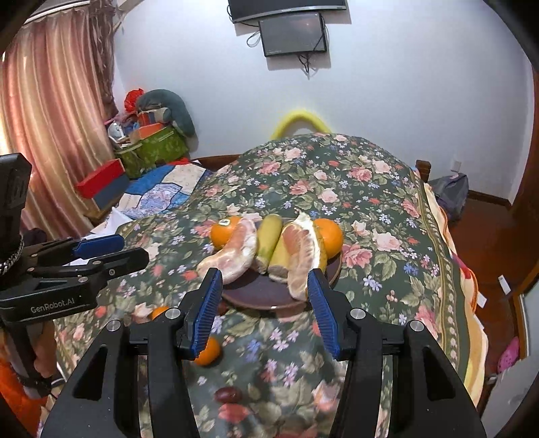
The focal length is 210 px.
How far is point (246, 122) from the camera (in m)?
1.43
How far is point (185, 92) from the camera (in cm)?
136.1
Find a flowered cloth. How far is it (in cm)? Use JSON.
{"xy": [399, 273], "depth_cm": 25.1}
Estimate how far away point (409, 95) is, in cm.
90.1
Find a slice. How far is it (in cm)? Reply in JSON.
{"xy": [232, 260], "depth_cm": 26.0}
